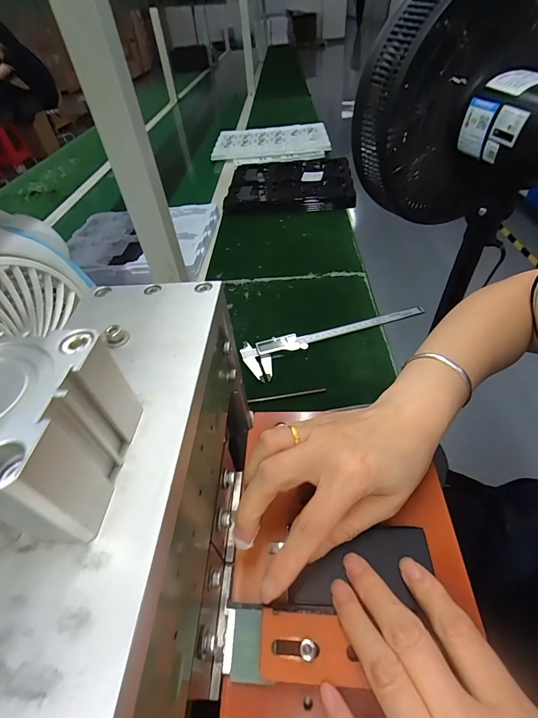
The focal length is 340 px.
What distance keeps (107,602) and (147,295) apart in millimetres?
146

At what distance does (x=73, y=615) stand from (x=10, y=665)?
0.016 meters

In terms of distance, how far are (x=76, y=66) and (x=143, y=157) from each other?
0.092m

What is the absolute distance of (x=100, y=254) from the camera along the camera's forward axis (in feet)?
2.314

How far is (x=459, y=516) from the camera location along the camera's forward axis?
0.438m

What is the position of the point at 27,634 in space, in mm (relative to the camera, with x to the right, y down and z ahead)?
(-63, 71, 89)

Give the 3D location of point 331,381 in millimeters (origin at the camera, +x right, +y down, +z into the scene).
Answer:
(82, 29, 452)

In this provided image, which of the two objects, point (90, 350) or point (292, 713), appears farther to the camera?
point (292, 713)

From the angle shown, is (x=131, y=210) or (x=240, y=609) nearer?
(x=240, y=609)

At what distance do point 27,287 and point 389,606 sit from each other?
36.8cm

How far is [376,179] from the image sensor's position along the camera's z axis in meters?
0.551

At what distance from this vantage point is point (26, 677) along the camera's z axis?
8.3cm

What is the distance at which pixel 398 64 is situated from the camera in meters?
0.455

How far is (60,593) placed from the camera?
9.5 centimetres

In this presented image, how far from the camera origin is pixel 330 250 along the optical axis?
0.695 metres

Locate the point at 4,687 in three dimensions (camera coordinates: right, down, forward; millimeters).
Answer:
(-63, 79, 82)

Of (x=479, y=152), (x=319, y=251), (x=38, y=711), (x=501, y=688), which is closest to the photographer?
(x=38, y=711)

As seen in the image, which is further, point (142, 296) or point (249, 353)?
point (249, 353)

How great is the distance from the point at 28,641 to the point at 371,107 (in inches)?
24.66

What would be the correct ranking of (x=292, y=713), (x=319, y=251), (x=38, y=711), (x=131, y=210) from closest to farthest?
(x=38, y=711) < (x=292, y=713) < (x=131, y=210) < (x=319, y=251)

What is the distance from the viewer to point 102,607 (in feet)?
0.302

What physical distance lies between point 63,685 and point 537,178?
639mm

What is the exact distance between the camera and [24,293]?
1.024 feet
